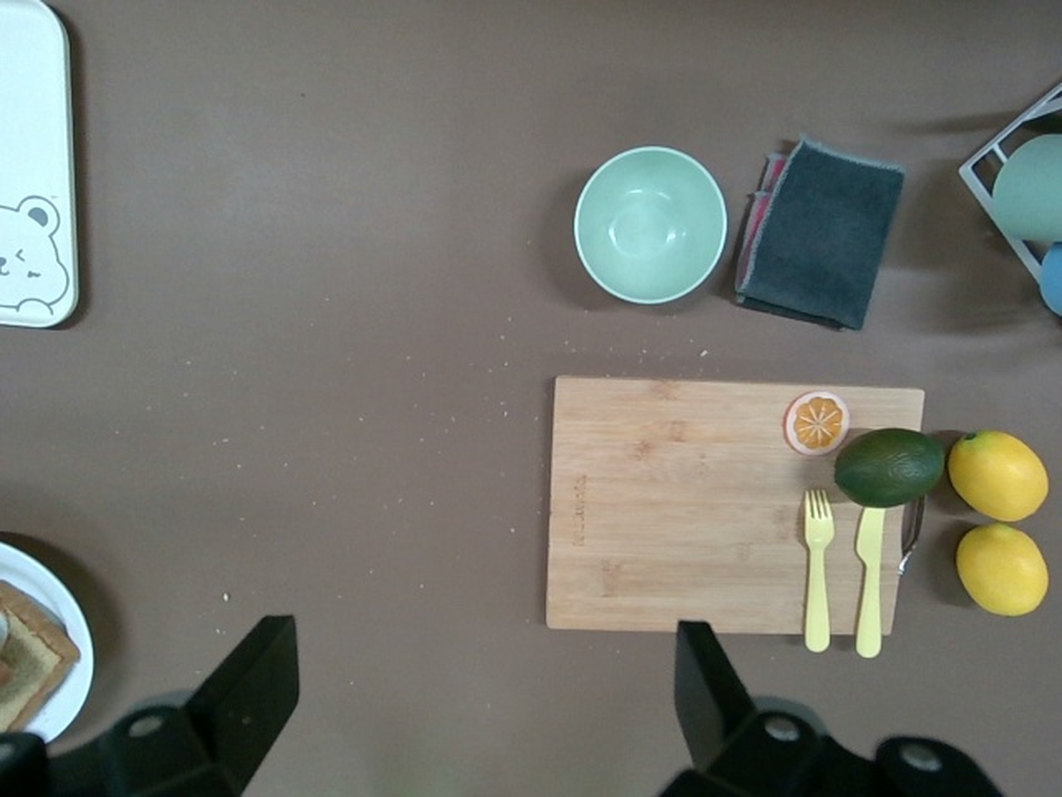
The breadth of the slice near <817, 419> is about 6 centimetres.
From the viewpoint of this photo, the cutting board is 58 centimetres away.
